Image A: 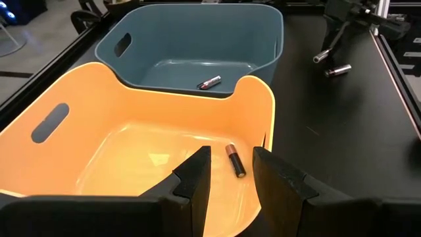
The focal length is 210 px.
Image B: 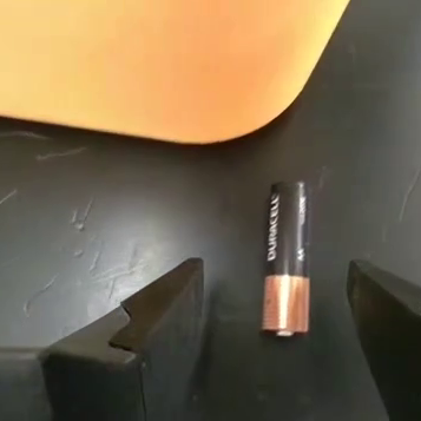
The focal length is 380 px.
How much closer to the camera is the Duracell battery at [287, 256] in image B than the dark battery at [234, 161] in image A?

16.6 centimeters

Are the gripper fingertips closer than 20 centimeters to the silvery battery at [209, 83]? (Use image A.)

No

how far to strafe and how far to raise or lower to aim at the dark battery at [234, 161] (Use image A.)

Right 2.1 centimeters, down 10.0 centimeters

